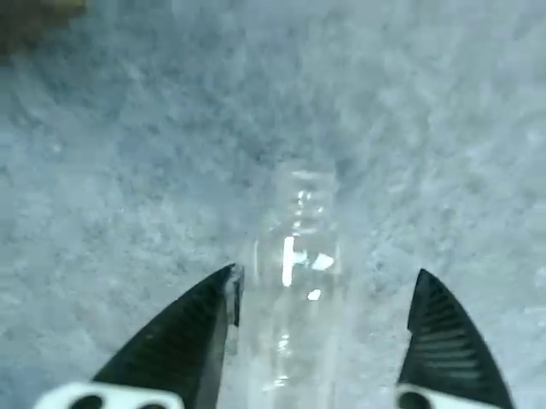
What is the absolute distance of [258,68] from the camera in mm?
127

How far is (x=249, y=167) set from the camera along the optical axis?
140 millimetres

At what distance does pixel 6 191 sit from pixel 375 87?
0.458 feet

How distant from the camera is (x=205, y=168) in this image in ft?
0.460

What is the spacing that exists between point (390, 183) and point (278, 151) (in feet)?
0.141

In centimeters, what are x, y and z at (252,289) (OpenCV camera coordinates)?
(-1.3, 3.5, 16.0)

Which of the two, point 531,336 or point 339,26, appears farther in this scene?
point 531,336

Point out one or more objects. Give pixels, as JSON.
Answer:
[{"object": "clear bottle", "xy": [294, 273]}]

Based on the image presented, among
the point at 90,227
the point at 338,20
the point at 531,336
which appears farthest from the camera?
the point at 531,336

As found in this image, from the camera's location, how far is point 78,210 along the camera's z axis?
0.146m

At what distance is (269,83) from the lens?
5.08 inches

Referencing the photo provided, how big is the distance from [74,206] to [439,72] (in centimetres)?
13.9

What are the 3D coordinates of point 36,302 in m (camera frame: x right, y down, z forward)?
(-0.104, 0.041, 0.162)

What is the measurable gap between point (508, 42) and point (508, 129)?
0.029m

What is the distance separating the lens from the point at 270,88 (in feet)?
0.425

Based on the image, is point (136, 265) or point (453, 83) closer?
point (453, 83)

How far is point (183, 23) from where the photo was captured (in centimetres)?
12.3

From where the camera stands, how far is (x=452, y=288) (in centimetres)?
16.0
